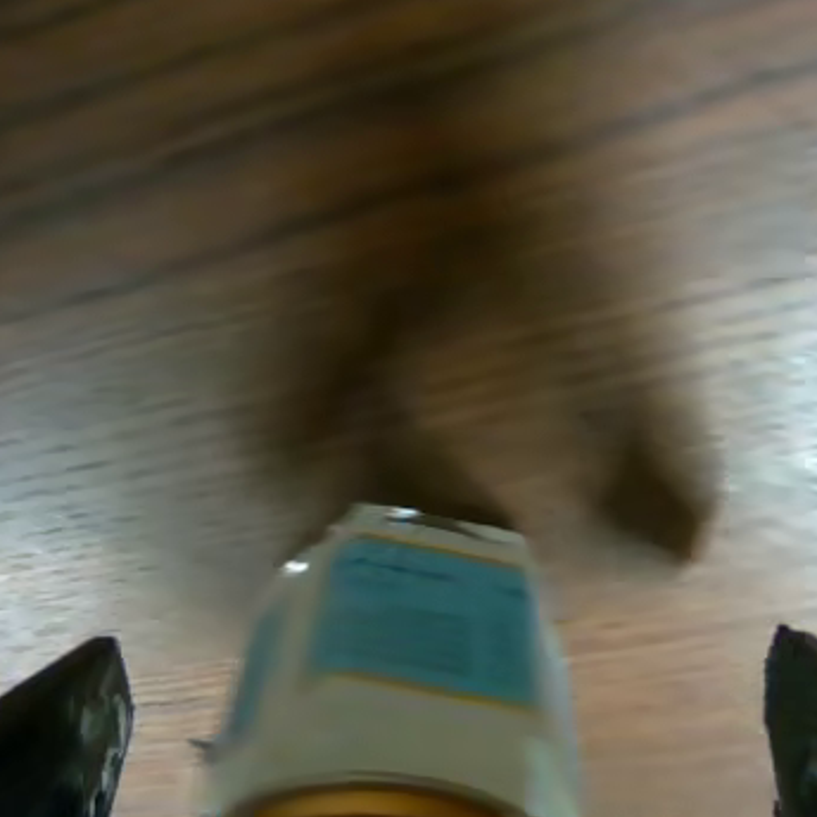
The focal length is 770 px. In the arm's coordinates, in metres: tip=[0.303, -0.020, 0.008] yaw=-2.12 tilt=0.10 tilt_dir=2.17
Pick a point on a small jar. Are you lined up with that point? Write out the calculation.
Small jar: pixel (409, 651)
Going straight down, the gripper lands at: (423, 573)
Error right in the picture ≈ -0.001 m
Error up in the picture ≈ 0.013 m, ignoring height (the point only appears below the landing spot because of the viewpoint)
Picture right, in the arm's axes = (cos(yaw), sin(yaw)) = (cos(-2.12), sin(-2.12)) = (-0.522, -0.853)
Picture up, in the arm's axes = (-sin(yaw), cos(yaw)) = (0.853, -0.522)
Move = error right × picture right + error up × picture up = -0.001 × (-0.522, -0.853) + 0.013 × (0.853, -0.522) = (0.012, -0.006) m
Goal = tip + move = (0.303, -0.020) + (0.012, -0.006) = (0.315, -0.026) m
Distance to move = √(0.012² + (-0.006)²) = 0.013 m
Lined up (within 0.02 m)? 0.013 < 0.02, so yes
